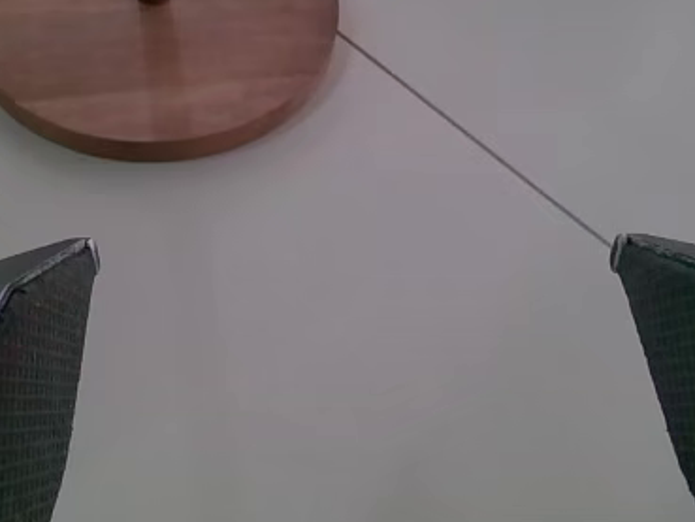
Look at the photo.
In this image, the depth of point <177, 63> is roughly 266 millimetres.
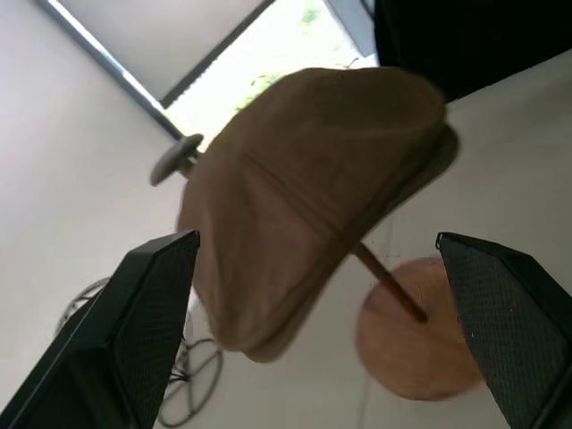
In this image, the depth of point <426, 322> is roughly 323 millimetres.
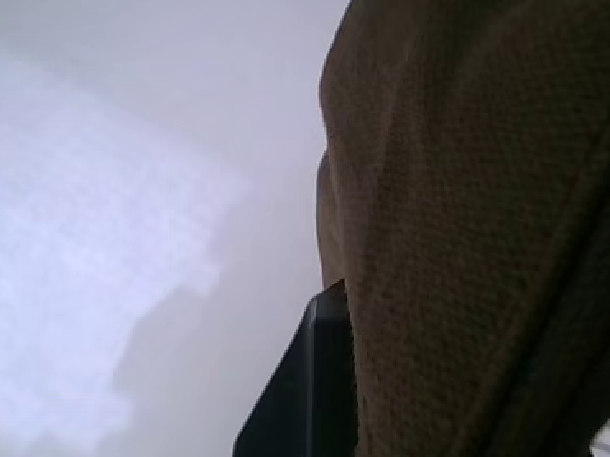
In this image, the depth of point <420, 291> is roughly 61 millimetres.
